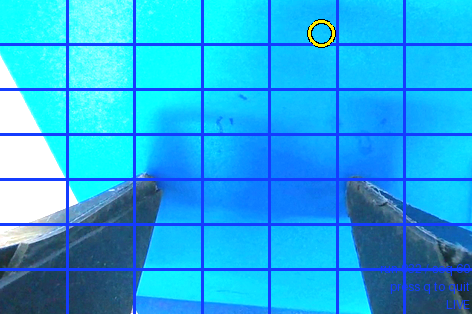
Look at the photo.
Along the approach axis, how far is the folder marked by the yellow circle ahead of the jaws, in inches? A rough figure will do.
1 in
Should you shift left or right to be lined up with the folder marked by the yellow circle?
right
